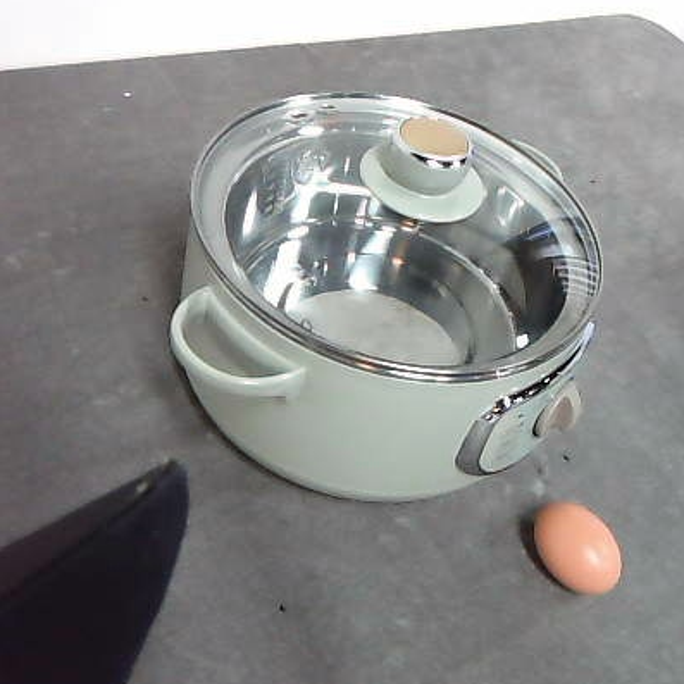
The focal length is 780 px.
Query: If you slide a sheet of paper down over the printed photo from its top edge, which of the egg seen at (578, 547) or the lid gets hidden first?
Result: the lid
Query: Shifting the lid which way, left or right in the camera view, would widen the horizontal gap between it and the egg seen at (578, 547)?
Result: left
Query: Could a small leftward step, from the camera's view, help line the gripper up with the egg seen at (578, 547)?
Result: no
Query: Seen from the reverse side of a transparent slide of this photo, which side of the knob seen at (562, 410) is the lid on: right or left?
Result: right
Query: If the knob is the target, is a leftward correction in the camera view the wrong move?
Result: yes
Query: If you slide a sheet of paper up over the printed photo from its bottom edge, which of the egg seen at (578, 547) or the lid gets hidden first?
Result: the egg
